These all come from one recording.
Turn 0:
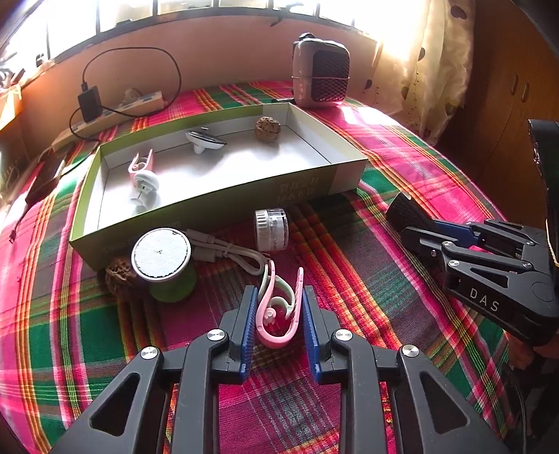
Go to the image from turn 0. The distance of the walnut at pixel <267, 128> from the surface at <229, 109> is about 5.4 cm.
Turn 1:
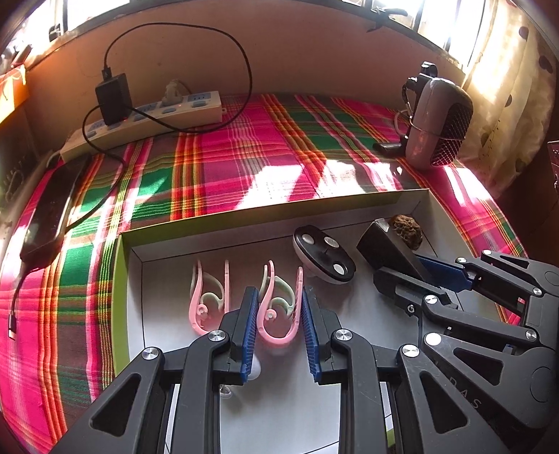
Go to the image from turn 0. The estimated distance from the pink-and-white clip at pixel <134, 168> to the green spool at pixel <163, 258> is 13.1 cm.
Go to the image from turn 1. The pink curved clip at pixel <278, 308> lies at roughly 11.4 cm from the camera.
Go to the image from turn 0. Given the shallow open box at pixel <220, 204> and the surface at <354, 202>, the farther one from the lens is the surface at <354, 202>.
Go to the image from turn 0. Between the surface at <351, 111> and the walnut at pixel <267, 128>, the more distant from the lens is the surface at <351, 111>.
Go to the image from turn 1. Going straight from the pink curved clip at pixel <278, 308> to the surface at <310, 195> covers 10.9 cm.
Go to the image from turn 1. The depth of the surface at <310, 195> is 19.1 cm.
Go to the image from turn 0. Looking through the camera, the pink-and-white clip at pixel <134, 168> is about 17.4 cm away.
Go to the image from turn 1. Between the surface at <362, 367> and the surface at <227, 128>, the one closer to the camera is the surface at <362, 367>.
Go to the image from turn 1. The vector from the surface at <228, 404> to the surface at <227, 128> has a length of 27.6 cm.
